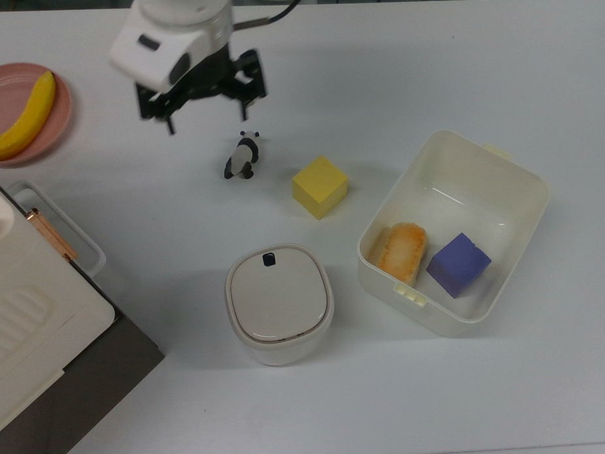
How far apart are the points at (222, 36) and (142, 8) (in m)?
0.076
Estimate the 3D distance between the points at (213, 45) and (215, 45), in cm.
0.3
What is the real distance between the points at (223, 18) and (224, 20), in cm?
0.4
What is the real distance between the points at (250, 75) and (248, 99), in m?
0.047
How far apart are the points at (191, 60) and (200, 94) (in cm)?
12.1
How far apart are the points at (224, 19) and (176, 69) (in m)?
0.067
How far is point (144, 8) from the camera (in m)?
0.516
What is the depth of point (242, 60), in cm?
65.4
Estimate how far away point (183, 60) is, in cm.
53.7
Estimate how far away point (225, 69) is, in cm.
62.1
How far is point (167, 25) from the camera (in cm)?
52.1
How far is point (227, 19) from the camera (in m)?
0.556
